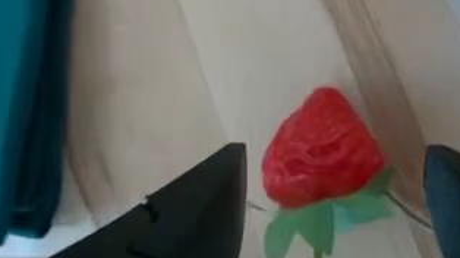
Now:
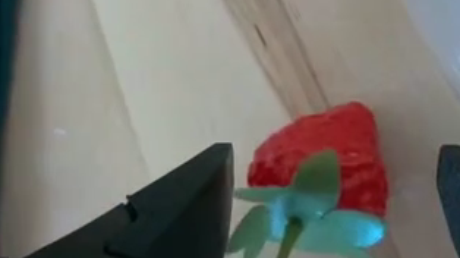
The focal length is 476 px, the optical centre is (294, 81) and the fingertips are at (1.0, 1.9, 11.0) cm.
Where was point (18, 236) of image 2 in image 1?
[86, 125]
